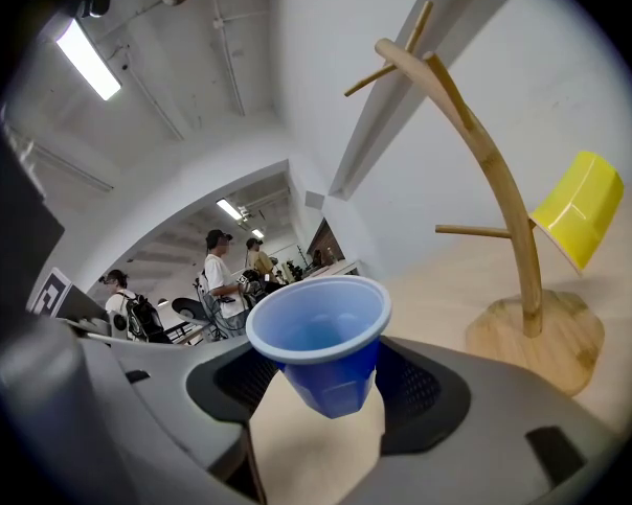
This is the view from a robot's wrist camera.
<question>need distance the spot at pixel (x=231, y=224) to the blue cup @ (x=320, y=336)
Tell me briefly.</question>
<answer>Looks like 5424 millimetres.</answer>
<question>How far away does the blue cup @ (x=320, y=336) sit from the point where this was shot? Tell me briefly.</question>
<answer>About 101 millimetres.</answer>
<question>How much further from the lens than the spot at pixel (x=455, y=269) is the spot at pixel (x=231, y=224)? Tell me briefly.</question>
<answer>I'd say 4396 millimetres.</answer>
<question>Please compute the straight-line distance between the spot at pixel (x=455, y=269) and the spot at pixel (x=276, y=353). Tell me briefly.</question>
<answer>Close to 446 millimetres.</answer>
